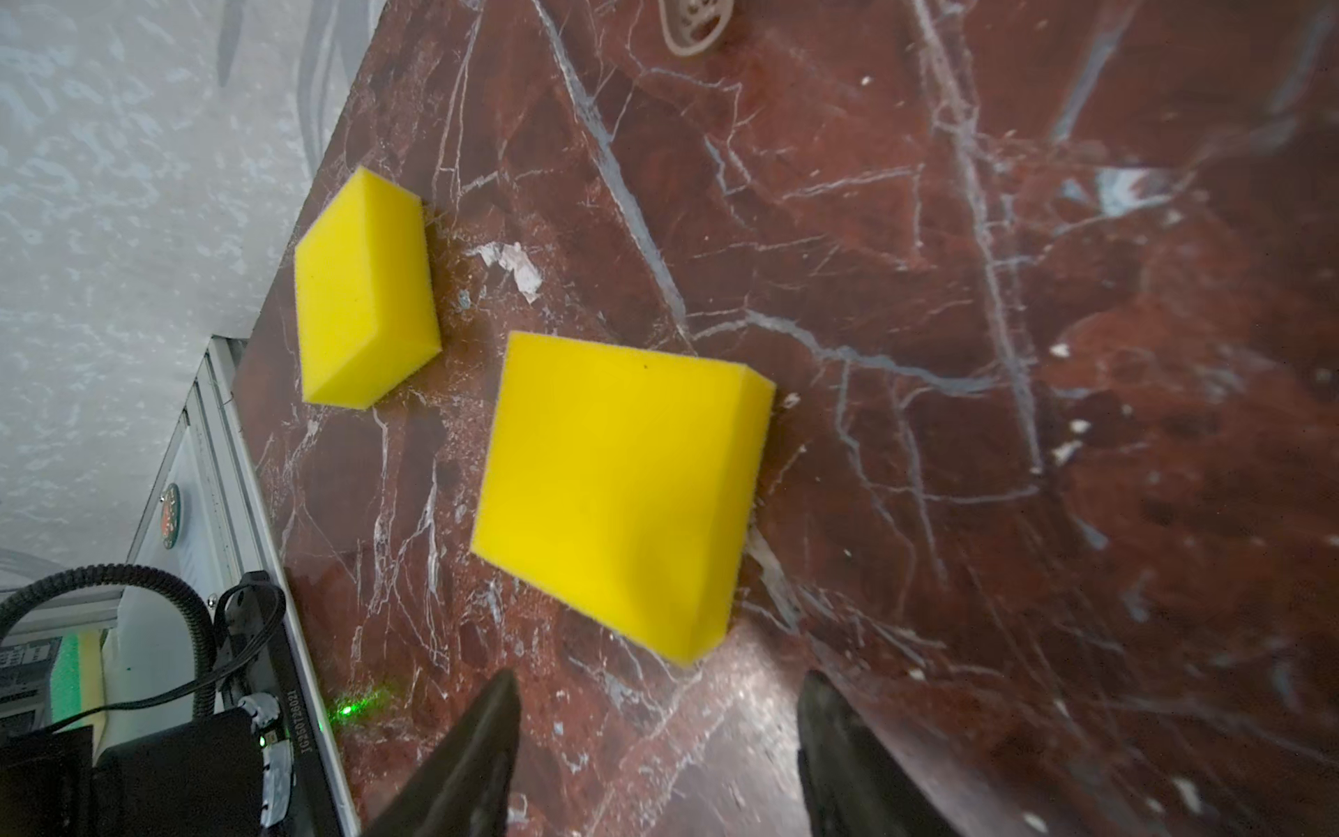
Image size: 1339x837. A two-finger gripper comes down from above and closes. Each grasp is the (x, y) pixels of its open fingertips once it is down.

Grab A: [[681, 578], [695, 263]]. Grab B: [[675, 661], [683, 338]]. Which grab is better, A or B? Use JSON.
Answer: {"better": "B", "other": "finger_hits_object"}

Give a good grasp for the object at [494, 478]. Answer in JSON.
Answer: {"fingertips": [[711, 677], [772, 346]]}

